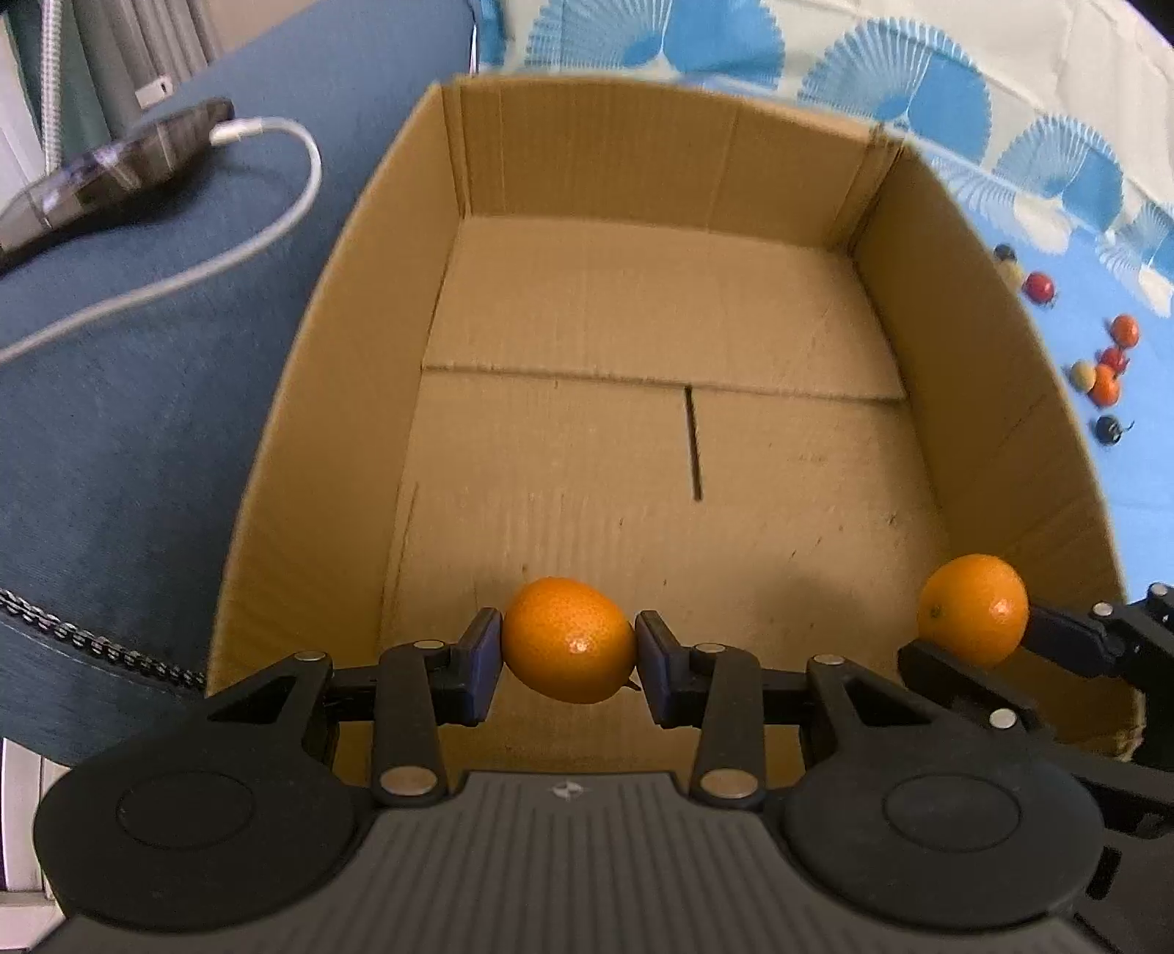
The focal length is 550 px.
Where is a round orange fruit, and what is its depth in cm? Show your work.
Pixel: (569, 641)
Edge pixels: (508, 609), (629, 676)
Span in pixels = sqrt((629 - 508)^2 + (676 - 609)^2) = 138 px
Real span ≈ 3.5 cm
Distance = focal length * real span / span in pixels = 550 * 3.5 / 138 = 13.9 cm
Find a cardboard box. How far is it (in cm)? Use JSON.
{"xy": [695, 356], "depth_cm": 27.6}
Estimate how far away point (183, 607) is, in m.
0.139
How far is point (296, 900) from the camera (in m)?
0.037
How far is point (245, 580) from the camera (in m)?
0.117
